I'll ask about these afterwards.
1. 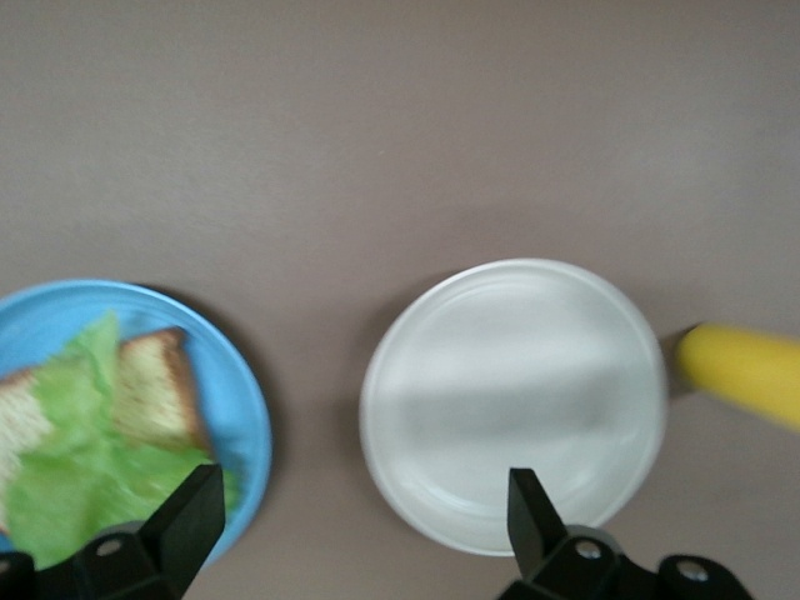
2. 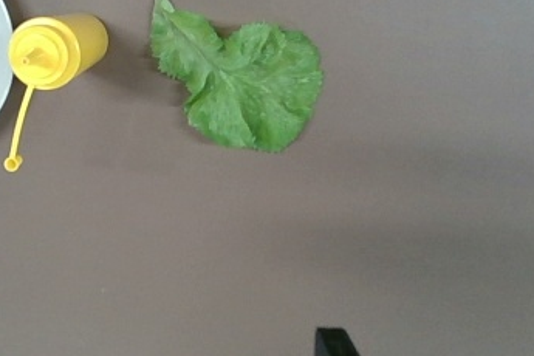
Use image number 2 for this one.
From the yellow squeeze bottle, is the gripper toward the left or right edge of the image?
right
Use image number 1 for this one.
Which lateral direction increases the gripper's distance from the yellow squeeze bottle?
left
